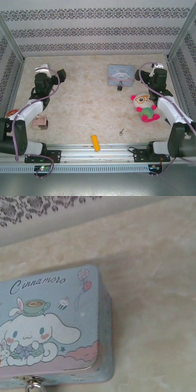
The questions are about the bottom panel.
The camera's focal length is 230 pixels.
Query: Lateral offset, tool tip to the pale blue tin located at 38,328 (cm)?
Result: Left by 7.8 centimeters.
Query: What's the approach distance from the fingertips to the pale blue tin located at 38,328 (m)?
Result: ~0.132 meters.
